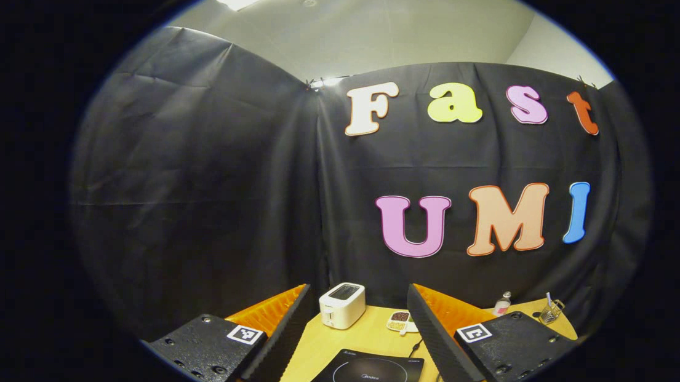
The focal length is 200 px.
Need depth of pixel [316, 148] from the camera. I need it in metres.
=> 0.976
Distance from camera to pixel [431, 188]: does it exceed 1.7m? Write 1 for yes and 0 for no.
=> 0
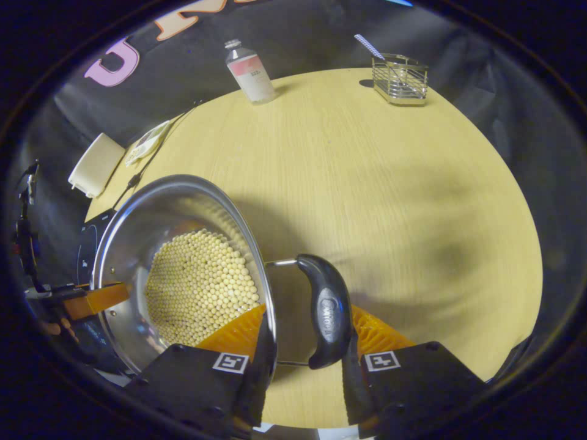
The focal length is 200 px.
Need depth of pixel [335, 82] from the camera. I need it in metres.
=> 0.319
Distance from camera to pixel [139, 233]: does it exceed 0.3m? Write 1 for yes and 0 for no.
=> 0
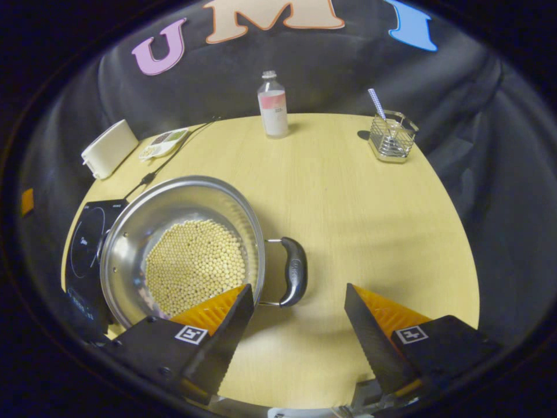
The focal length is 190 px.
Need depth of pixel [253, 148] from the camera. I need it in metres.
=> 0.420
Distance from camera to pixel [209, 133]: does it exceed 0.3m? Write 1 for yes and 0 for no.
=> 1
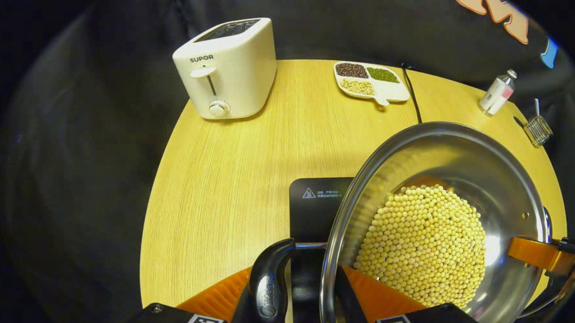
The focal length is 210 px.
Need depth of pixel [380, 38] from the camera. I need it in metres.
=> 0.387
Distance from camera to pixel [436, 62]: does it exceed 0.2m? Write 1 for yes and 0 for no.
=> 1
